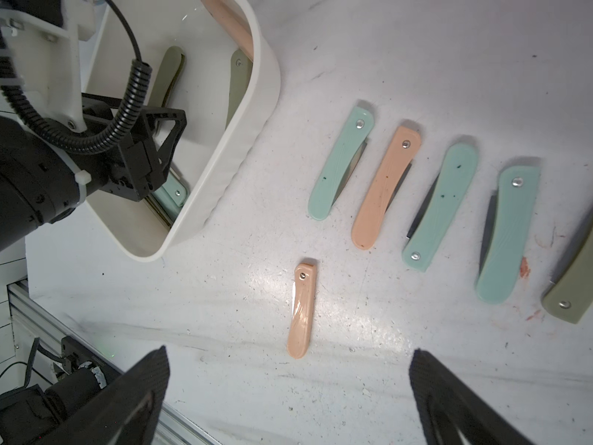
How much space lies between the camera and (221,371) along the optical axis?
32.2 centimetres

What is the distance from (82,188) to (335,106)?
0.700ft

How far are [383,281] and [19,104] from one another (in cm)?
28.8

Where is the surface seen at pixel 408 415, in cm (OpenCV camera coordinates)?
(10.7, 17.2, 24.1)

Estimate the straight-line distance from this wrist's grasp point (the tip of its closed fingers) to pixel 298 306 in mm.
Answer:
166

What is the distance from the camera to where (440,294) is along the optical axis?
0.706 ft

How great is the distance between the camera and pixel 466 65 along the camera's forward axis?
0.18 meters

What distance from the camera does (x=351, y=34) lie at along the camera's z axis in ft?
0.68

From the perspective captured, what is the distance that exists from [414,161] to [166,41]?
0.891ft

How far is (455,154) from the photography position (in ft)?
0.62

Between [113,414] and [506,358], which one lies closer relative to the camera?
[113,414]

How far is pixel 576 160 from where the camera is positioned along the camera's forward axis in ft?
0.57

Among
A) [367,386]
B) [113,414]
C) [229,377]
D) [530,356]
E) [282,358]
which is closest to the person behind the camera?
[113,414]

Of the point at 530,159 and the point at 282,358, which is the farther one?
the point at 282,358

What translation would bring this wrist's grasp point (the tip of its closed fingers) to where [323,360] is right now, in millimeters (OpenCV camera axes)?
(31, 85, 170)

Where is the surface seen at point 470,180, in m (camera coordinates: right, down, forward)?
(0.128, -0.029, 0.188)

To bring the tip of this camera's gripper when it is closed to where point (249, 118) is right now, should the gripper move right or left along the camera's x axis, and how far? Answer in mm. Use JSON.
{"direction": "left", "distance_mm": 36}

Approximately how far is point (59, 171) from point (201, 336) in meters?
0.24

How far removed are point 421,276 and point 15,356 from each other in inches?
33.92

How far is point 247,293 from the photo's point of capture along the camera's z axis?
0.945 ft

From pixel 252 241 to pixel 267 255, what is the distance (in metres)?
0.02

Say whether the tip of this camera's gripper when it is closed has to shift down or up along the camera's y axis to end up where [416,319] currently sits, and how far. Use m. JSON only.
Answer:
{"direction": "down", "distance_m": 0.029}

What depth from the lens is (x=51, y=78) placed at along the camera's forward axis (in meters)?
0.16

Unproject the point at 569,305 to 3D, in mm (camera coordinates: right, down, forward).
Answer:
(190, 54, 180)

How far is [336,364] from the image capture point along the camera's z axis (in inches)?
10.27

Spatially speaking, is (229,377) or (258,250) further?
(229,377)

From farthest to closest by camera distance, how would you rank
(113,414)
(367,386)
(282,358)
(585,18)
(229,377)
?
1. (229,377)
2. (282,358)
3. (367,386)
4. (585,18)
5. (113,414)
